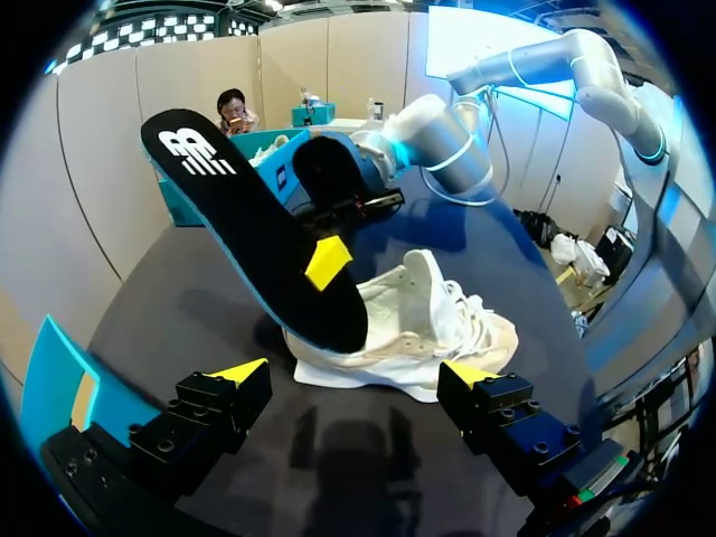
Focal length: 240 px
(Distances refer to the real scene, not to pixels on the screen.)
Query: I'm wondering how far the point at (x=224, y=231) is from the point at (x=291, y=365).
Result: 21.2cm
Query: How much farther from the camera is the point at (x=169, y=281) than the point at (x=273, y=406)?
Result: 12.5cm
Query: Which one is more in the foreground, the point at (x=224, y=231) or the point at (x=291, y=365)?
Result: the point at (x=224, y=231)
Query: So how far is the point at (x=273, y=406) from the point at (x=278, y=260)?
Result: 19.1cm
